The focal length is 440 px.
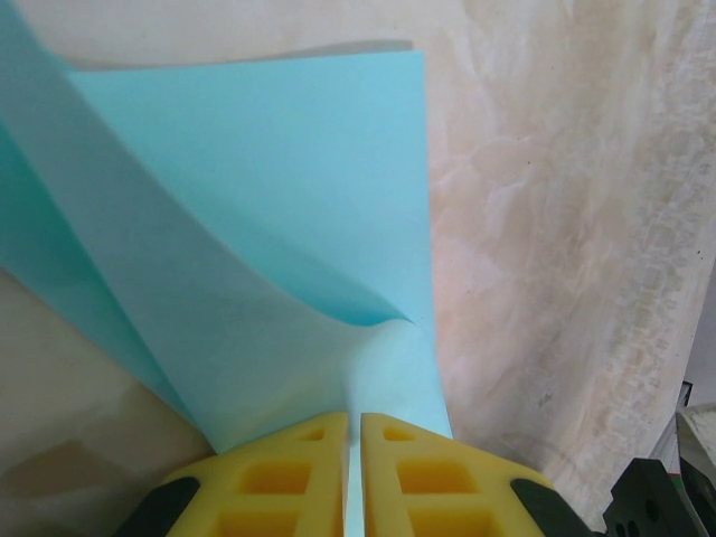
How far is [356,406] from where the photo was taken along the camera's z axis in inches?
3.81

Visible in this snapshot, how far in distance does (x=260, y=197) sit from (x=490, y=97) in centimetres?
6.8

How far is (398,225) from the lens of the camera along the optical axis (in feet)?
0.310

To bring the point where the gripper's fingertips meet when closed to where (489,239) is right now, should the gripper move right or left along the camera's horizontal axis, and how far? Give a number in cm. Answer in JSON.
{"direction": "right", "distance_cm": 3.8}

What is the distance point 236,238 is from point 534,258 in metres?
0.110

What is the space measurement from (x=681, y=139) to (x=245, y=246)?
28.6cm

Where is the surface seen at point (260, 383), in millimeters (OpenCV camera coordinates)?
(-16, 20, 77)

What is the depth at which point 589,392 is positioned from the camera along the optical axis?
9.18 inches

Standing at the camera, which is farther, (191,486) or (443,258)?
(443,258)

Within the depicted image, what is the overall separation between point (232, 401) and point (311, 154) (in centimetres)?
4.4

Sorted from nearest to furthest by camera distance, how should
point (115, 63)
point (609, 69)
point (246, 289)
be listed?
point (115, 63) → point (246, 289) → point (609, 69)

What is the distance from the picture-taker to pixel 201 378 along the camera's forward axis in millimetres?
69

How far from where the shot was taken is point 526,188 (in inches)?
5.14

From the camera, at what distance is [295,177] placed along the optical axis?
74 millimetres

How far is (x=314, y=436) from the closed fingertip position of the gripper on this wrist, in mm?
16

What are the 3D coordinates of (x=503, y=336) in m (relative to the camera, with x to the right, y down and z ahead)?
(0.050, 0.021, 0.143)

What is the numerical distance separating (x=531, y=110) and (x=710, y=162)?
0.308 meters

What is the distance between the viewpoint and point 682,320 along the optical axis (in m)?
0.411

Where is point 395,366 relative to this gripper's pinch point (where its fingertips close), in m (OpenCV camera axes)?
(0.010, -0.012, 0.010)

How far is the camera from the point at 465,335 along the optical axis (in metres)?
0.125

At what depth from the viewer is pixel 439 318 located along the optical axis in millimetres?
113

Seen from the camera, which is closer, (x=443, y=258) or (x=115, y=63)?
(x=115, y=63)

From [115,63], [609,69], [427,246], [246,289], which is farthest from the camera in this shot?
[609,69]

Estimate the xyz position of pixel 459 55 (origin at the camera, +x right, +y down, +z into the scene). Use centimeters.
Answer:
(2.4, -4.7, 9.5)

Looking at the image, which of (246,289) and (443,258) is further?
(443,258)

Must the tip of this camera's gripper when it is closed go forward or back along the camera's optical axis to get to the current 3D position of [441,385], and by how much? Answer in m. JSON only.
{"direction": "forward", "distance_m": 0.028}
